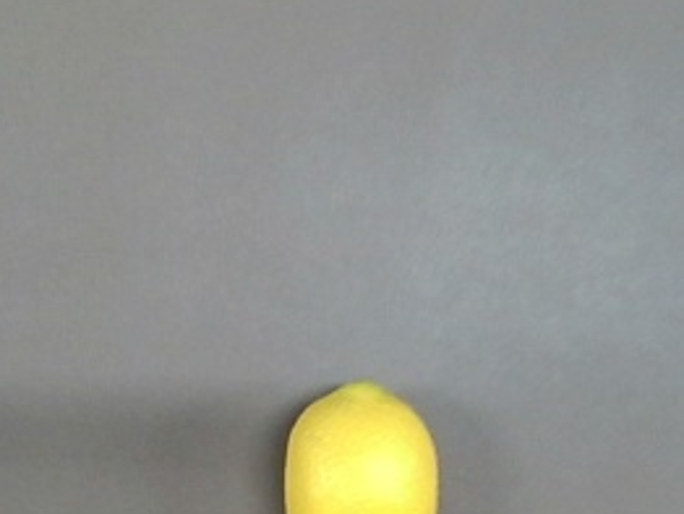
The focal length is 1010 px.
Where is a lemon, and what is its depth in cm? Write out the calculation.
Location: (361, 470)
Edge pixels: (285, 490), (437, 490)
Size in the image = 437 - 285 = 152 px
Actual size: about 5.7 cm
Distance from the camera = focal length * actual size / size in the image = 1010 * 5.7 / 152 = 37.9 cm
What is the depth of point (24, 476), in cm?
42.8
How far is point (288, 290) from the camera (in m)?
0.421
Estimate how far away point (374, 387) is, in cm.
39.0
